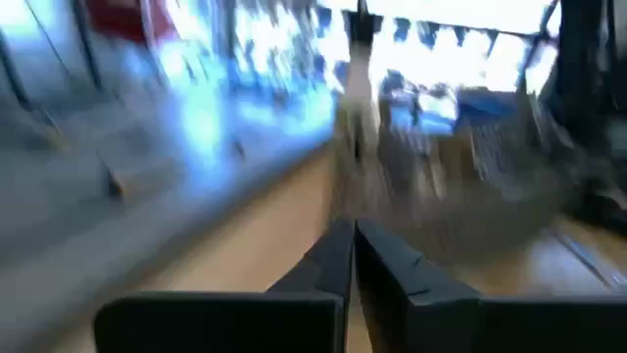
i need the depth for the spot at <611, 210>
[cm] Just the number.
46.9

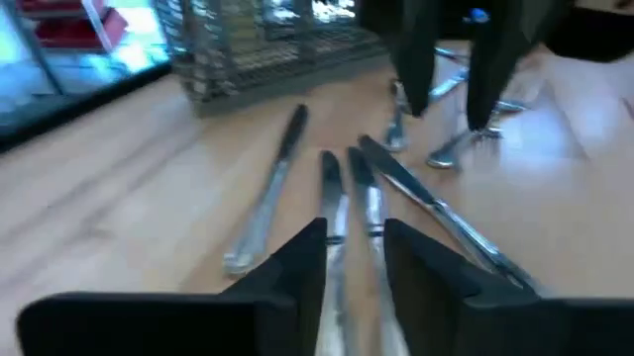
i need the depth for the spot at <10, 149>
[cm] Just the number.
34.9

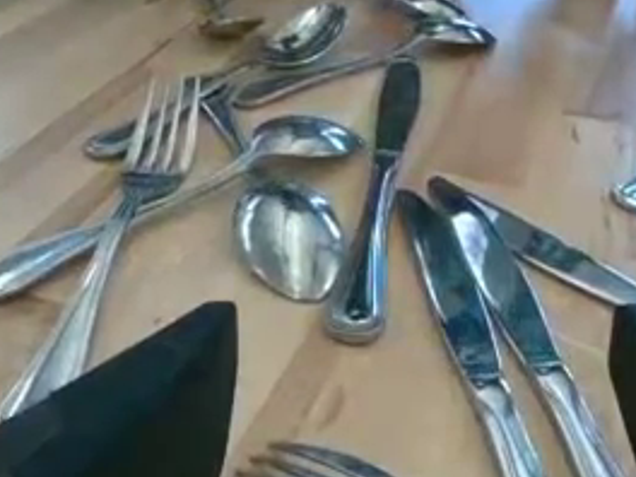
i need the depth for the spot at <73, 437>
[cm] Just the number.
6.7

